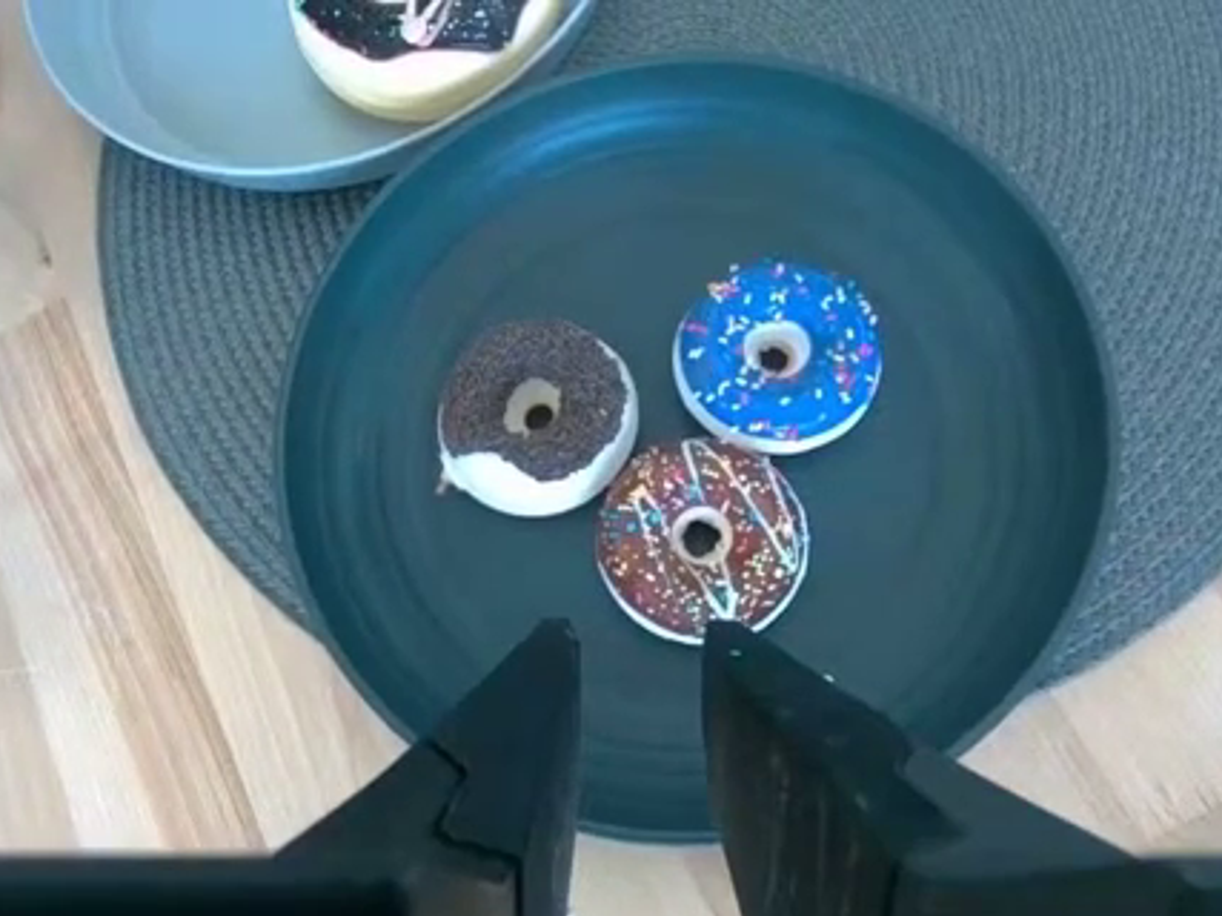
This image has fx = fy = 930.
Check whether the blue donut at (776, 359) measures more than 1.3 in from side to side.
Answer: yes
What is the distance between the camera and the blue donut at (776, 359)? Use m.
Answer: It's roughly 0.227 m from the lens.
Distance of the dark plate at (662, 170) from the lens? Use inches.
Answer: 9.8 in or so.
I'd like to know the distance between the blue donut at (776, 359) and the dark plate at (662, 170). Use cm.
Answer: It comes to 6.4 cm.
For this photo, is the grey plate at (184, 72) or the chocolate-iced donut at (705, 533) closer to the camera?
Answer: Should be the chocolate-iced donut.
